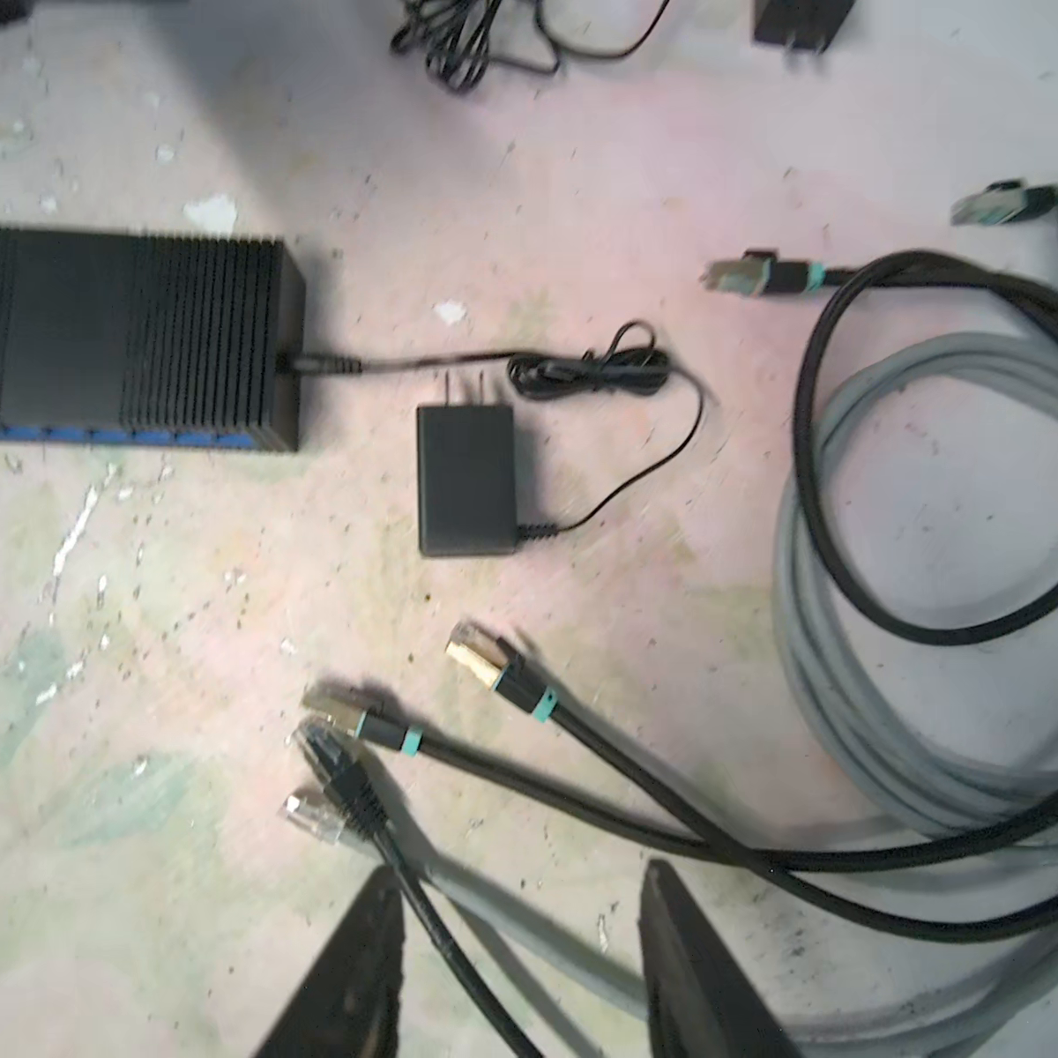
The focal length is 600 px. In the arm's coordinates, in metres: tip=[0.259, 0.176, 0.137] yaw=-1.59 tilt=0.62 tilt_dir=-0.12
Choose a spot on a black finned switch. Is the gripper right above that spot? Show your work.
Black finned switch: pixel (63, 337)
Where the gripper would land: (480, 756)
Offset right in the image: about -0.144 m
Offset up in the image: about 0.134 m
Image right, in the arm's axes = (cos(yaw), sin(yaw)) = (cos(-1.59), sin(-1.59)) = (-0.019, -1.000)
Image up, in the arm's axes = (-sin(yaw), cos(yaw)) = (1.000, -0.019)
Move = offset right * image right + offset up * image up = -0.144 * (-0.019, -1.000) + 0.134 * (1.000, -0.019) = (0.137, 0.141) m
Goal = tip + move = (0.259, 0.176) + (0.137, 0.141) = (0.396, 0.317) m
Length of the move = sqrt(0.137^2 + 0.141^2) = 0.197 m
Lined up (within 0.02 m)? 0.197 >= 0.02, so no
